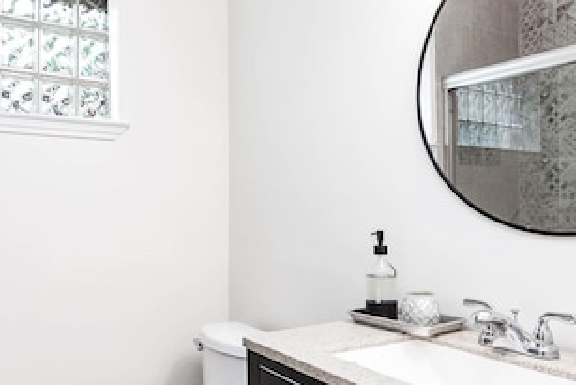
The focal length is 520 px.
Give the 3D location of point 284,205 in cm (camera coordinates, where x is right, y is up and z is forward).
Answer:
(-3, -5, 211)

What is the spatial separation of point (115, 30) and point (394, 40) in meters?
1.24

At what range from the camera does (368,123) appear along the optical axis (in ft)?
5.72

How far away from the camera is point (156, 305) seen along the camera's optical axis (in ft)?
7.37

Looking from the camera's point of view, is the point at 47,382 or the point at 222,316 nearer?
the point at 47,382

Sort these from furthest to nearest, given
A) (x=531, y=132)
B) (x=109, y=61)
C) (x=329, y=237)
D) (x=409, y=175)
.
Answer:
1. (x=109, y=61)
2. (x=329, y=237)
3. (x=409, y=175)
4. (x=531, y=132)

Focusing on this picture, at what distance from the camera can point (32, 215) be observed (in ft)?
6.40

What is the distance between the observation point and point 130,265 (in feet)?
7.15

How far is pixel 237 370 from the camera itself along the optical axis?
6.16 feet

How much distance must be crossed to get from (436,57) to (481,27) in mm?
137

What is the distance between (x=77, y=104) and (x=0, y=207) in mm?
565

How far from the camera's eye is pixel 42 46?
2.10 meters

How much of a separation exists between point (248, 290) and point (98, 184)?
31.6 inches

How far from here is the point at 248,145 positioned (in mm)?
2331

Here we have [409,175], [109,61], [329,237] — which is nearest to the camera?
[409,175]

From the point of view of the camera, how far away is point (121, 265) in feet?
7.06

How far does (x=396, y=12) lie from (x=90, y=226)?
1408mm

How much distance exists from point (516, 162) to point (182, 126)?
1.45 meters

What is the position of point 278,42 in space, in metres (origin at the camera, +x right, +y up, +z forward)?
(-0.05, 0.61, 2.15)

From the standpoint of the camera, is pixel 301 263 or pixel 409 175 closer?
pixel 409 175

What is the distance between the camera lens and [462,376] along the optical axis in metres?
1.24

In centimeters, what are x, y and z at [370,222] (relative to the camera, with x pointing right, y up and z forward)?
(25, -10, 173)

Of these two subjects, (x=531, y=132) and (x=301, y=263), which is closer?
(x=531, y=132)
